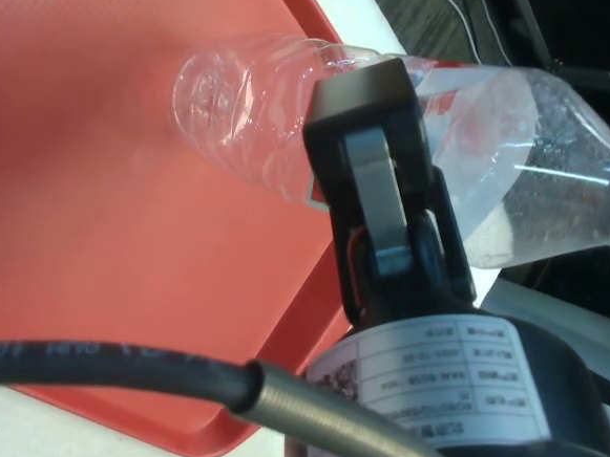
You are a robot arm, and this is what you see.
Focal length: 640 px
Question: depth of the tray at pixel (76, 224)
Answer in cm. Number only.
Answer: 30.8

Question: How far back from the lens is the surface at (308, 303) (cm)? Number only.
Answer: 43.2

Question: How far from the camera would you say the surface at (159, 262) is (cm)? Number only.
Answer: 34.7

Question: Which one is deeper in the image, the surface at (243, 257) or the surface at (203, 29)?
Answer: surface at (243, 257)

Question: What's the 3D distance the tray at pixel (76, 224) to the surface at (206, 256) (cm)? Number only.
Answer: 8.3

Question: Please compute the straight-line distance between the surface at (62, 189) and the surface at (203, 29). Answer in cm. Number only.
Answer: 10.6

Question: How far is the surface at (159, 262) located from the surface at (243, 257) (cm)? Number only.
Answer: 5.9

